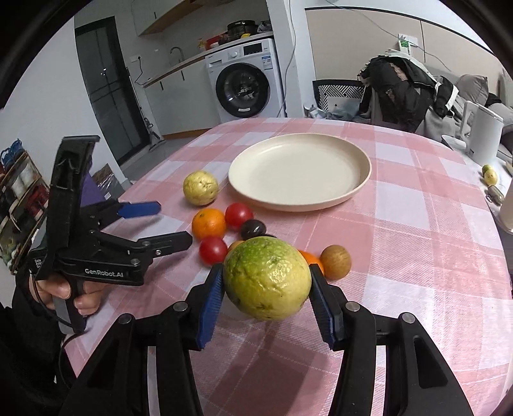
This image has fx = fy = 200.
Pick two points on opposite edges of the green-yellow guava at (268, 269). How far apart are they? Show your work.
Real size ≈ 4.5 cm
Edges: (239, 309), (289, 243)
Size in pixels = √((289 - 239)² + (309 - 243)²) = 83 px
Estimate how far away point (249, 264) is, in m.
0.095
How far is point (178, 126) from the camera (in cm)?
220.1
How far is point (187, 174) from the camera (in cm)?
34.4
